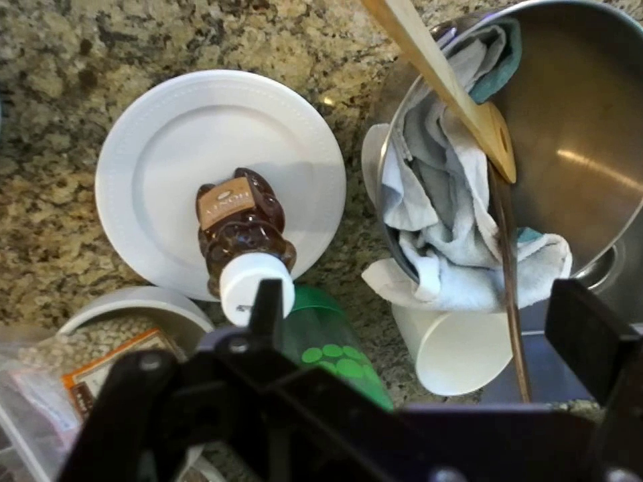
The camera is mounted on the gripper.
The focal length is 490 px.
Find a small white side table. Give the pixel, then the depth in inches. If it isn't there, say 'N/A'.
N/A
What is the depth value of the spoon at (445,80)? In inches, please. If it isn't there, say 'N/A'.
roughly 9.3 inches
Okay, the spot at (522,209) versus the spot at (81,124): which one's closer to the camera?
the spot at (81,124)
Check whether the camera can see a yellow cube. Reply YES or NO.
NO
